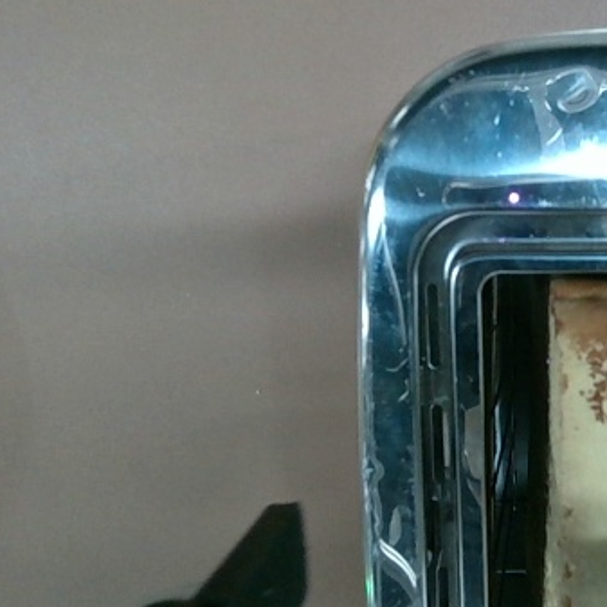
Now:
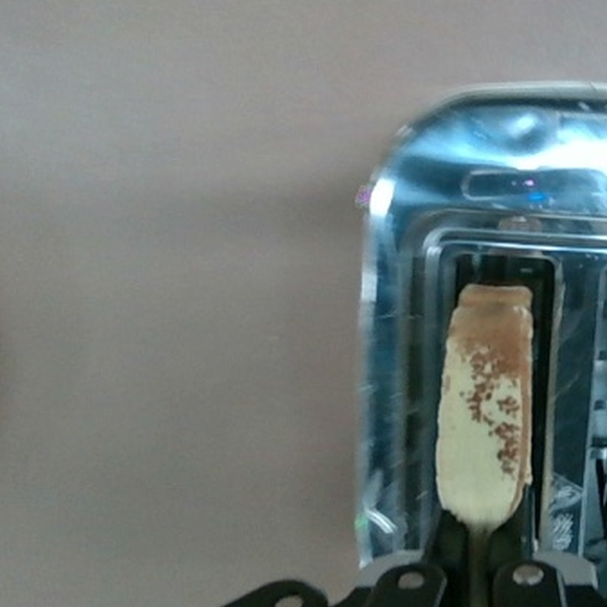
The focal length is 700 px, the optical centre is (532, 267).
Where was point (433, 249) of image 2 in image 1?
[452, 271]
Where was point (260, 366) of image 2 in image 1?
[245, 427]
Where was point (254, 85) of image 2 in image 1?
[220, 92]
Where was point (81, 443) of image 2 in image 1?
[37, 532]
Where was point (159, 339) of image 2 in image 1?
[123, 402]
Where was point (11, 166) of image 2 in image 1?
out of view
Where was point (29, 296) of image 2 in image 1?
out of view
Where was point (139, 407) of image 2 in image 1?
[104, 485]
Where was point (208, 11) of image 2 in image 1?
[160, 7]
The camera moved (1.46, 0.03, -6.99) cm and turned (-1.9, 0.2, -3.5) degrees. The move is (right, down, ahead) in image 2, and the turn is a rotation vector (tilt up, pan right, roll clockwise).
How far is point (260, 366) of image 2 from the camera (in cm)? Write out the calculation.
Match in image 1: (245, 427)
Lens distortion: small
Without the rotation = (245, 427) rotated by (1.9, -0.2, 3.5) degrees = (236, 385)
Disparity in x = 236 - 260 = -24 px
Pixels from centre = 236 - 532 = -296 px
Depth = (focal length * move right - pixels from centre * move ahead) / disparity = (700 * 1.46 - (-296) * (-6.99)) / (-24) = (1022 - 2069.04) / (-24) = -1047.04 / (-24) = 43.6 cm
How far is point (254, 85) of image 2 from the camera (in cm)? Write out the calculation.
Match in image 1: (220, 92)
Lens distortion: small
Without the rotation = (220, 92) rotated by (1.9, -0.2, 3.5) degrees = (226, 48)
Disparity in y = 48 - 85 = -37 px
Pixels from centre = 48 - 267 = -219 px
Depth = (focal length * move down - pixels from centre * move ahead) / disparity = (700 * 0.03 - (-219) * (-6.99)) / (-37) = (21 - 1530.81) / (-37) = -1509.81 / (-37) = 40.8 cm
